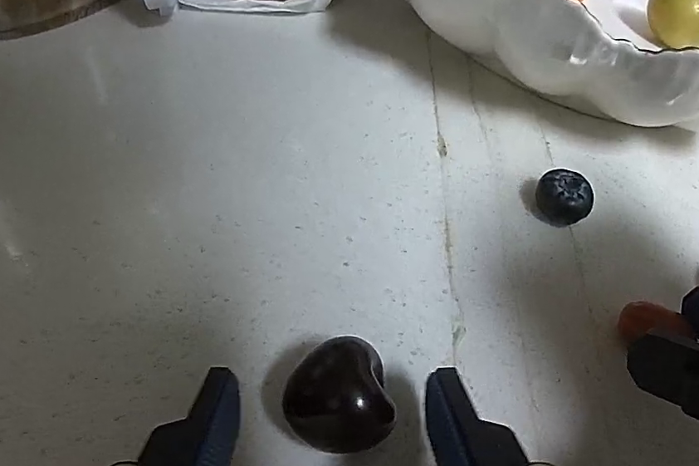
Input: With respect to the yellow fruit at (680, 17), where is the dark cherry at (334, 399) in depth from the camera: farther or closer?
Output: Closer.
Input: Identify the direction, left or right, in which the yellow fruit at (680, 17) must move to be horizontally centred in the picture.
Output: Left.
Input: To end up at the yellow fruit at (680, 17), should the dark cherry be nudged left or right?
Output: Right.
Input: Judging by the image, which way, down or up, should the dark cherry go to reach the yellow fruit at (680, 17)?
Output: Up.
